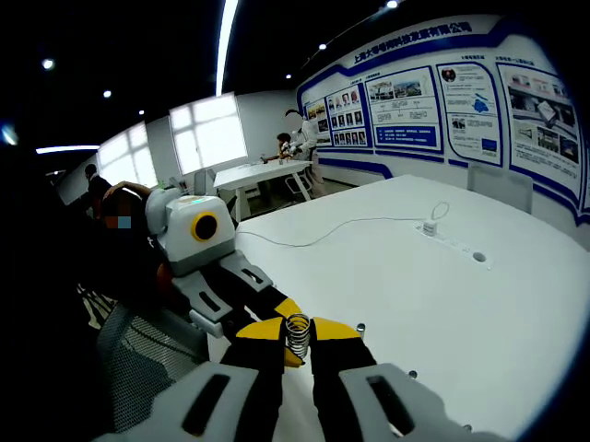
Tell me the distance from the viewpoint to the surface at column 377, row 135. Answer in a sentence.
From the lens, the surface at column 377, row 135 is about 8.3 feet away.
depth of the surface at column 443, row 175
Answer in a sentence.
From the viewpoint of this photo, the surface at column 443, row 175 is 5.8 feet away.
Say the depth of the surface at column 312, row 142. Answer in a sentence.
The depth of the surface at column 312, row 142 is 7.7 feet.
